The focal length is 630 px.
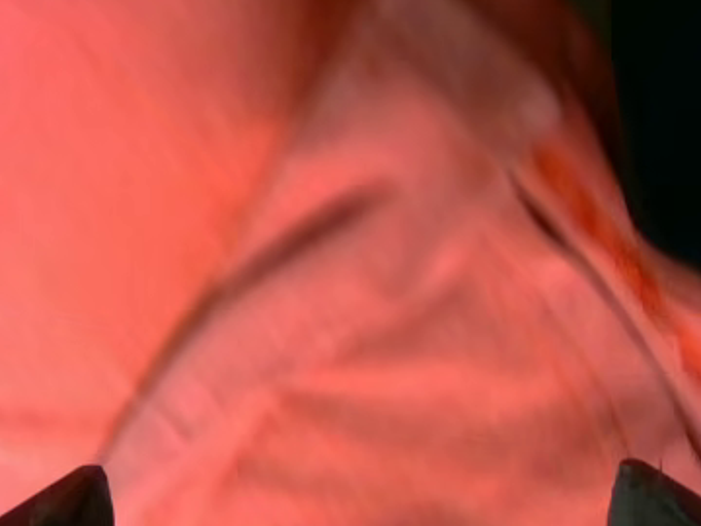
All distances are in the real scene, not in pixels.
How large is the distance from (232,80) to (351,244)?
0.052m

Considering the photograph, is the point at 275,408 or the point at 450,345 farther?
the point at 275,408

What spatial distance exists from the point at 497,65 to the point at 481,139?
1.6cm

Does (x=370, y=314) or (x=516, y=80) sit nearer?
(x=516, y=80)

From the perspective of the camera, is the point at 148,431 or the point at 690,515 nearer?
the point at 690,515

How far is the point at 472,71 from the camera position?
0.138m

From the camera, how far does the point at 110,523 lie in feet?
0.309

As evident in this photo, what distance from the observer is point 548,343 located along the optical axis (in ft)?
0.486

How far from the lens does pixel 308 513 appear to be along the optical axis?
0.646 ft

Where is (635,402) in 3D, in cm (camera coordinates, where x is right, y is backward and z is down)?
(6.6, -14.3, 3.2)

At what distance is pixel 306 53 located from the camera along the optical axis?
153 mm

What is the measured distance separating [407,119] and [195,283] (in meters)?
0.083

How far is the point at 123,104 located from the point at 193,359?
0.079 meters

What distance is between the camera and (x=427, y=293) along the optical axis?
158mm

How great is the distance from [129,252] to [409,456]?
105mm

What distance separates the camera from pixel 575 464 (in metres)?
0.154

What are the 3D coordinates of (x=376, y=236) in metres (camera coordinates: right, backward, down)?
(0.007, -0.159, -0.006)

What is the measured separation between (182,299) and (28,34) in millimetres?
90

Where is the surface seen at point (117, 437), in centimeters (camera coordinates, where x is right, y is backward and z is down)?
(-8.4, -22.6, 6.3)

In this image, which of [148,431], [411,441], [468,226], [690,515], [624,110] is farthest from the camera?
[148,431]

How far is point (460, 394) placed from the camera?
162 millimetres

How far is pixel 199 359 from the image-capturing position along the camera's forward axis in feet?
0.649

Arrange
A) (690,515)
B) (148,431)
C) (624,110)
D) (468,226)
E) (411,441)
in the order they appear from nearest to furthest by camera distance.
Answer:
(690,515)
(624,110)
(468,226)
(411,441)
(148,431)
